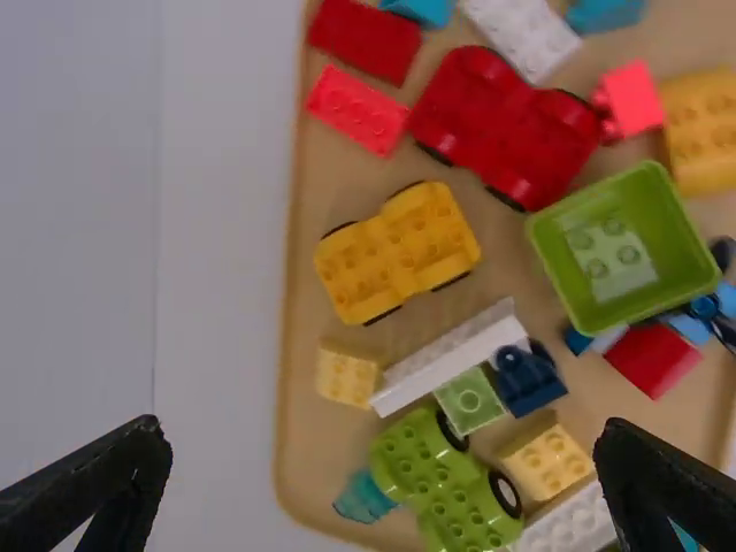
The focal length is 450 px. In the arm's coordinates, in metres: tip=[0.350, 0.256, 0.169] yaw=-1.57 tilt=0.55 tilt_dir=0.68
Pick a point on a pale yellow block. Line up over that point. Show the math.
Pale yellow block: at (346, 374)
Where the gripper would land: (482, 335)
Gap right in the image ≈ -0.088 m
Gap up in the image ≈ -0.033 m
Image right, in the arm's axes = (cos(yaw), sin(yaw)) = (cos(-1.57), sin(-1.57)) = (0.001, -1.000)
Image up, in the arm's axes = (-sin(yaw), cos(yaw)) = (1.000, 0.001)
Move = gap right × image right + gap up × image up = -0.088 × (0.001, -1.000) + (-0.033) × (1.000, 0.001) = (-0.033, 0.088) m
New position = tip + move = (0.350, 0.256) + (-0.033, 0.088) = (0.317, 0.344) m
Distance to move = √((-0.033)² + 0.088²) = 0.094 m
Lined up to begin with (within 0.02 m)? 0.094 ≥ 0.02, so no
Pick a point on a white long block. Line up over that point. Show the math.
White long block: at (449, 355)
Where the gripper would land: (482, 335)
Gap right in the image ≈ -0.017 m
Gap up in the image ≈ -0.012 m
Image right, in the arm's axes = (cos(yaw), sin(yaw)) = (cos(-1.57), sin(-1.57)) = (0.001, -1.000)
Image up, in the arm's axes = (-sin(yaw), cos(yaw)) = (1.000, 0.001)
Move = gap right × image right + gap up × image up = -0.017 × (0.001, -1.000) + (-0.012) × (1.000, 0.001) = (-0.012, 0.017) m
New position = tip + move = (0.350, 0.256) + (-0.012, 0.017) = (0.338, 0.273) m
Distance to move = √((-0.012)² + 0.017²) = 0.021 m
Lined up to begin with (within 0.02 m)? 0.021 ≥ 0.02, so no
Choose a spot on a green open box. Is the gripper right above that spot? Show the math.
Green open box: at (621, 246)
Where the gripper would land: (482, 335)
Gap right in the image ≈ 0.067 m
Gap up in the image ≈ 0.046 m
Image right, in the arm's axes = (cos(yaw), sin(yaw)) = (cos(-1.57), sin(-1.57)) = (0.001, -1.000)
Image up, in the arm's axes = (-sin(yaw), cos(yaw)) = (1.000, 0.001)
Move = gap right × image right + gap up × image up = 0.067 × (0.001, -1.000) + 0.046 × (1.000, 0.001) = (0.046, -0.067) m
New position = tip + move = (0.350, 0.256) + (0.046, -0.067) = (0.396, 0.189) m
Distance to move = √(0.046² + (-0.067)²) = 0.081 m
Lined up (within 0.02 m)? 0.081 ≥ 0.02, so no
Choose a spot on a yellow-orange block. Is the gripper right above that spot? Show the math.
Yellow-orange block: at (702, 128)
Where the gripper would land: (482, 335)
Gap right in the image ≈ 0.102 m
Gap up in the image ≈ 0.103 m
Image right, in the arm's axes = (cos(yaw), sin(yaw)) = (cos(-1.57), sin(-1.57)) = (0.001, -1.000)
Image up, in the arm's axes = (-sin(yaw), cos(yaw)) = (1.000, 0.001)
Move = gap right × image right + gap up × image up = 0.102 × (0.001, -1.000) + 0.103 × (1.000, 0.001) = (0.103, -0.102) m
New position = tip + move = (0.350, 0.256) + (0.103, -0.102) = (0.453, 0.154) m
Distance to move = √(0.103² + (-0.102)²) = 0.145 m
Lined up (within 0.02 m)? 0.145 ≥ 0.02, so no
